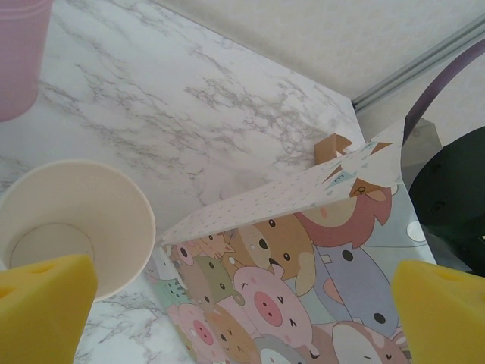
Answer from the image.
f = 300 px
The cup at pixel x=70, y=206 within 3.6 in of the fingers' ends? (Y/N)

N

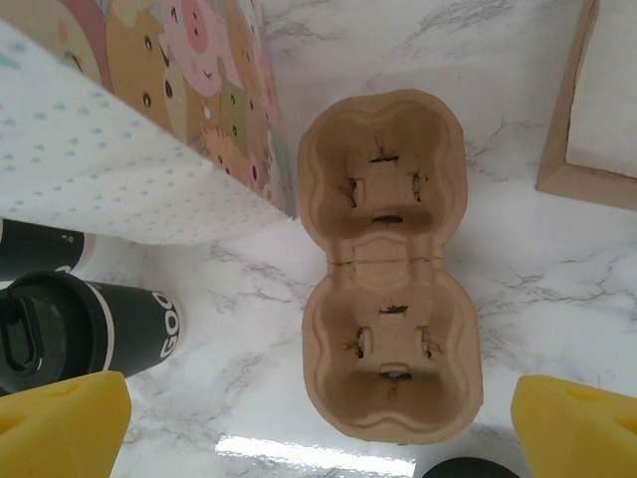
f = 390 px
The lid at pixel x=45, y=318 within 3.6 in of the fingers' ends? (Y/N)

N

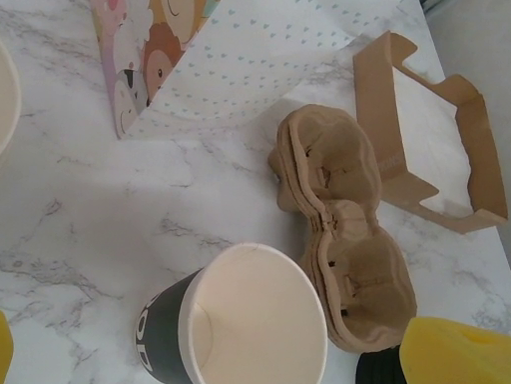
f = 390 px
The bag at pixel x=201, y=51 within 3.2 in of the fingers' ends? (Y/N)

N

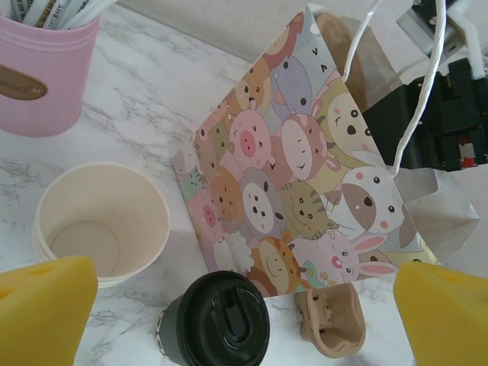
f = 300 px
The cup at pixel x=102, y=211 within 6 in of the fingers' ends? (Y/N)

N

